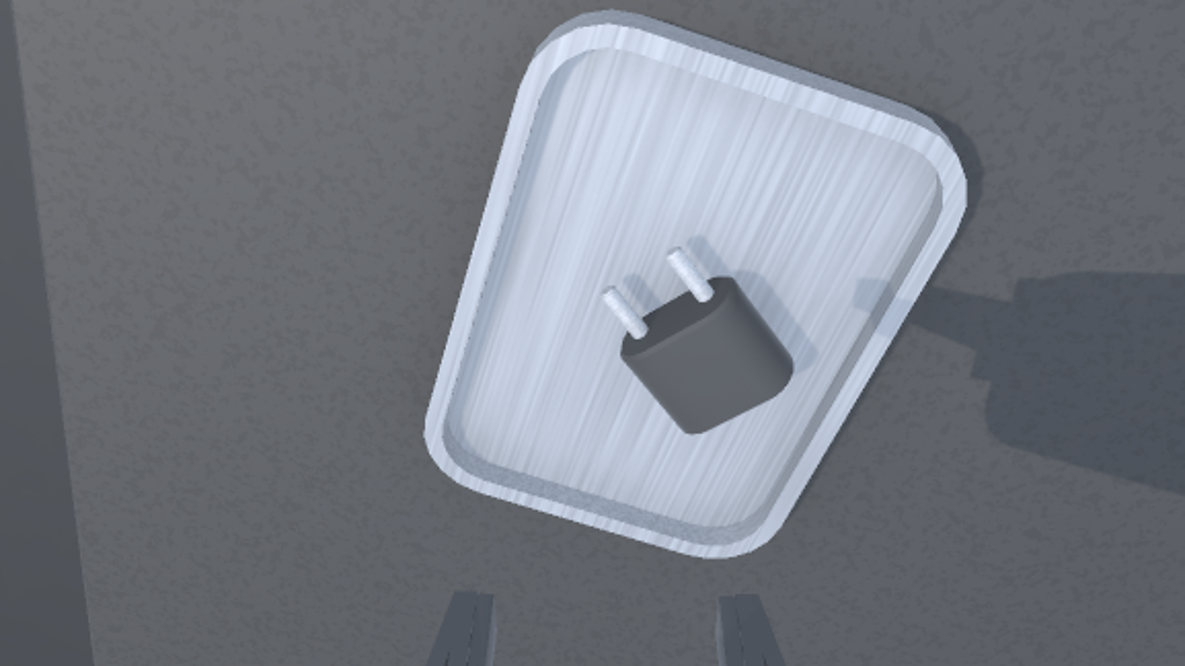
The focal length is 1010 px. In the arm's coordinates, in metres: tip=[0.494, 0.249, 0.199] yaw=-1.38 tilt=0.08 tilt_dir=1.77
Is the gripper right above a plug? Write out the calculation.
Plug: at (703, 350)
Spot straight below the gripper: (645, 208)
Offset right in the picture ≈ 0.015 m
Offset up in the picture ≈ -0.027 m
Picture right, in the arm's axes = (cos(yaw), sin(yaw)) = (cos(-1.38), sin(-1.38)) = (0.190, -0.982)
Picture up, in the arm's axes = (-sin(yaw), cos(yaw)) = (0.982, 0.190)
Move = offset right * picture right + offset up * picture up = 0.015 * (0.190, -0.982) + (-0.027) * (0.982, 0.190) = (-0.024, -0.020) m
New position = tip + move = (0.494, 0.249) + (-0.024, -0.020) = (0.470, 0.229) m
Distance to move = sqrt((-0.024)^2 + (-0.020)^2) = 0.031 m
Lined up (within 0.02 m)? 0.031 >= 0.02, so no
